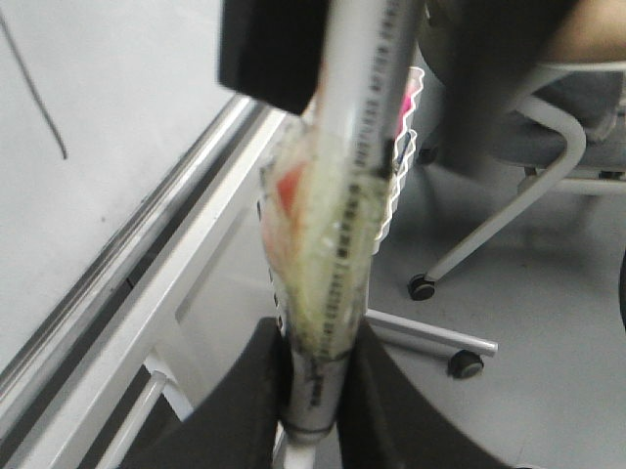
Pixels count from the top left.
Give me the depth of the spot at column 28, row 207.
(A) 17.1 cm
(B) 9.5 cm
(C) 5.3 cm
(D) 3.0 cm
(A) 17.1 cm
Which has the lower depth value, the spot at column 64, row 405 or the spot at column 591, row 254?
(A) the spot at column 591, row 254
(B) the spot at column 64, row 405
(B) the spot at column 64, row 405
Work out how far the spot at column 28, row 207 is from the spot at column 591, row 254.
(A) 277.9 cm
(B) 135.5 cm
(B) 135.5 cm
The spot at column 116, row 362 — depth?
(A) 11.6 cm
(B) 23.3 cm
(B) 23.3 cm
